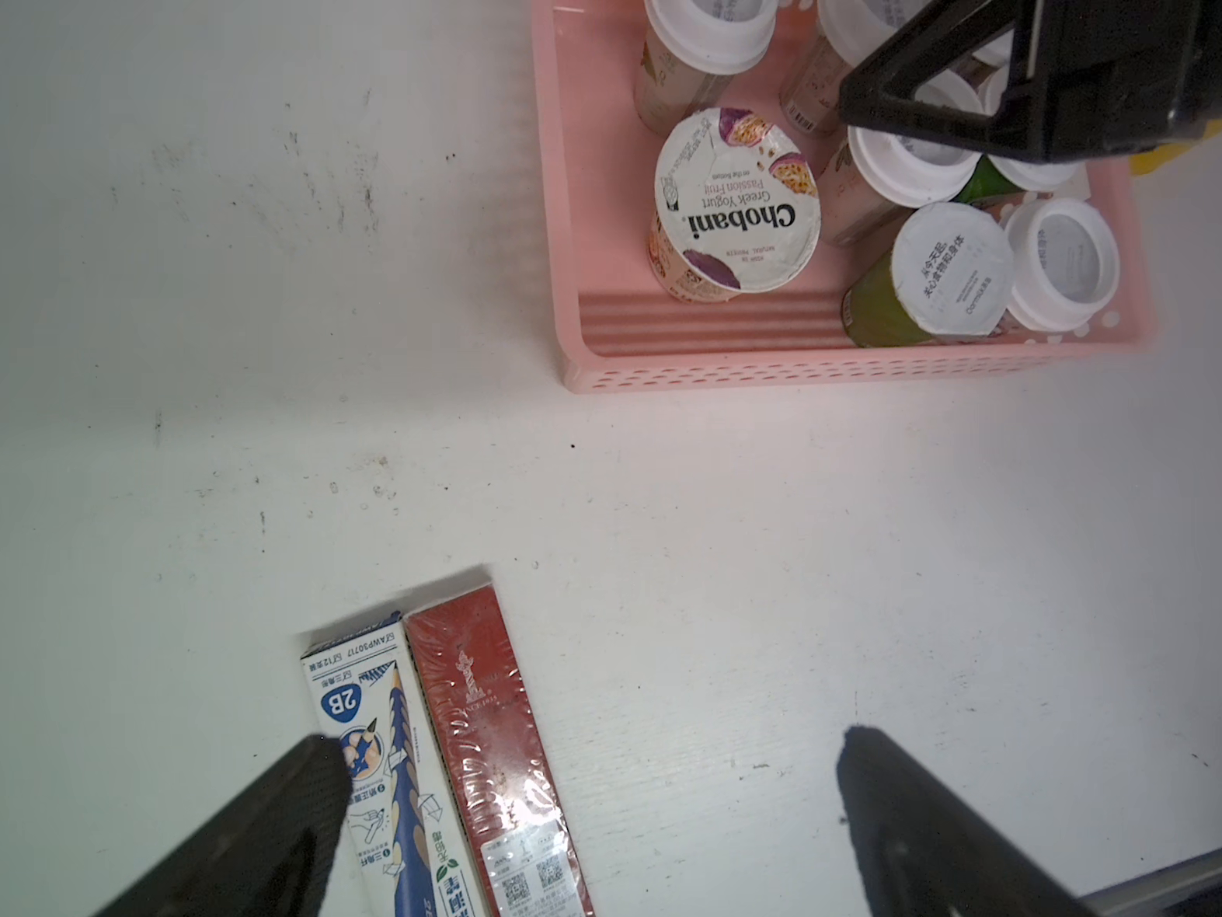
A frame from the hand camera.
The answer for where the Chobani cup seen at (732, 238) is vertically in the image relative to the yogurt cup seen at (707, 40) is down.
The position of the Chobani cup seen at (732, 238), relative to the pink basket seen at (634, 338) in the camera's left/right, up/down and forward/back directions, is 4.7 centimetres right, 3.8 centimetres up and 4.7 centimetres back.
